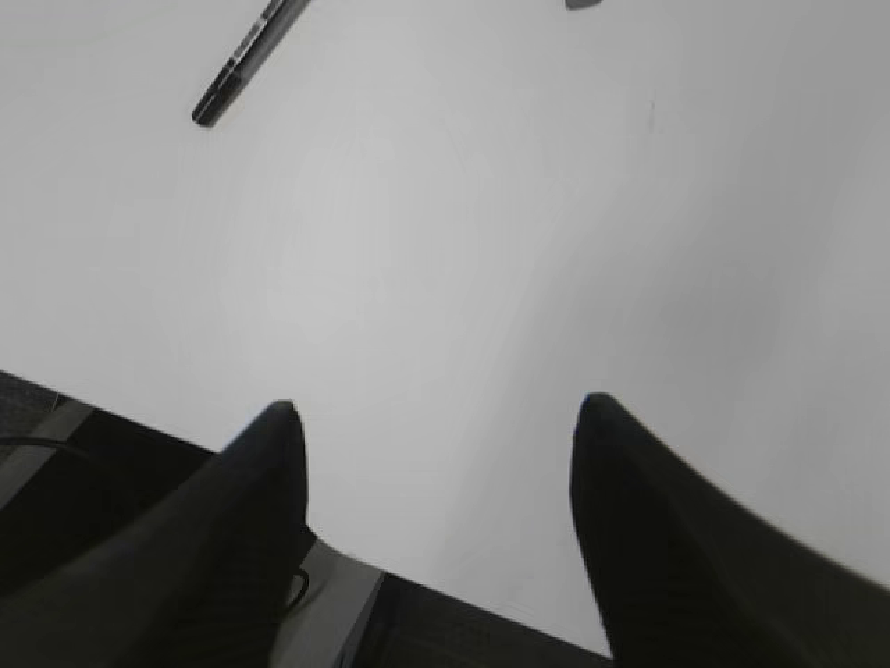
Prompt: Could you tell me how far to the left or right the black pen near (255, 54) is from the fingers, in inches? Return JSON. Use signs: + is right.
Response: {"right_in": -2.9}

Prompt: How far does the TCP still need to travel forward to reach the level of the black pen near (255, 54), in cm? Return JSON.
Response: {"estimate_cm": 21.2}

